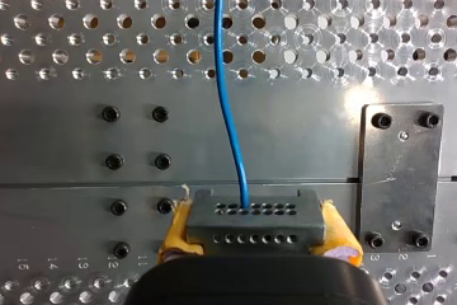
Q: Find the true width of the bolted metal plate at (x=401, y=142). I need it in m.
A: 0.050 m.
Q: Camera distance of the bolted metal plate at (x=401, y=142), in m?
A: 0.247 m.
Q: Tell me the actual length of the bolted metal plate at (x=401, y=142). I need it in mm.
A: 99 mm.
